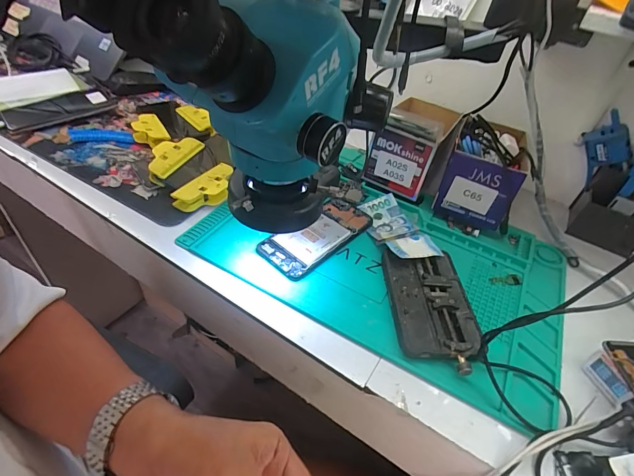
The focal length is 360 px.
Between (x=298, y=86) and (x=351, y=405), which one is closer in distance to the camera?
(x=298, y=86)

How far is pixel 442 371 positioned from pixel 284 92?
0.304 meters

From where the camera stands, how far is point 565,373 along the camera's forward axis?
1.325ft

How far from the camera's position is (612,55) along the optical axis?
0.482 meters

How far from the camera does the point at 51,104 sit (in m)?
0.671

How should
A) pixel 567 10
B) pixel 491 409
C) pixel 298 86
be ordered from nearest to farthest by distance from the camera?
pixel 298 86 < pixel 491 409 < pixel 567 10

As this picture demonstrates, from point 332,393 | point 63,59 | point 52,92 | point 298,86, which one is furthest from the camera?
point 63,59

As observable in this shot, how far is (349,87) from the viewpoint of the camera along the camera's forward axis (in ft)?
1.244

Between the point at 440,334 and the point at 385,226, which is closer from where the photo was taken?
the point at 440,334

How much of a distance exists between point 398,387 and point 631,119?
0.493 m

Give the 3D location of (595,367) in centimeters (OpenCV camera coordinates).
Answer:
(28.9, 13.5, 37.9)

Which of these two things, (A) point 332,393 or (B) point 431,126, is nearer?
(A) point 332,393

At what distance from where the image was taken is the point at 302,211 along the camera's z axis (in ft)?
1.099

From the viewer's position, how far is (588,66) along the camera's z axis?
51.1 cm

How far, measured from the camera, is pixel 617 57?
0.481 m

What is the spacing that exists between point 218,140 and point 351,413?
80.9cm

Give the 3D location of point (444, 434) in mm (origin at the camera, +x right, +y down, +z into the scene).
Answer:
(115, 177, 328)

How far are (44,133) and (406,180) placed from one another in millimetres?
587

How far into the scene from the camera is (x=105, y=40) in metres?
0.746

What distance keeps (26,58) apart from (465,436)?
3.526ft

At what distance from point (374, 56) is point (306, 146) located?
0.148 meters

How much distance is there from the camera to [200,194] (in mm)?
490

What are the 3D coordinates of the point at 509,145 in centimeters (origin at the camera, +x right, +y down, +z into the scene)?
(27.5, -13.2, 52.2)
